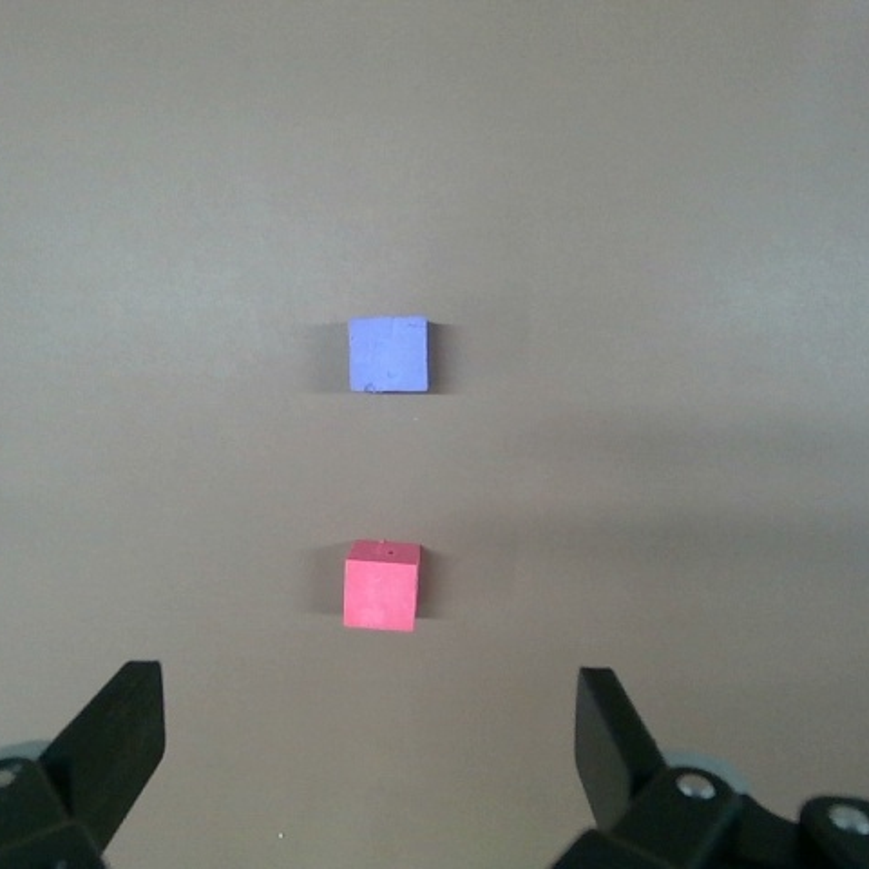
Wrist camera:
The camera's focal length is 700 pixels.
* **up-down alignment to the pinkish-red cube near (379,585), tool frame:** Down 9.4 cm.
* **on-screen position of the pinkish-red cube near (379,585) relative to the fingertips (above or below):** Above.
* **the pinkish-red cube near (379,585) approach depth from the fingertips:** 41.6 cm.
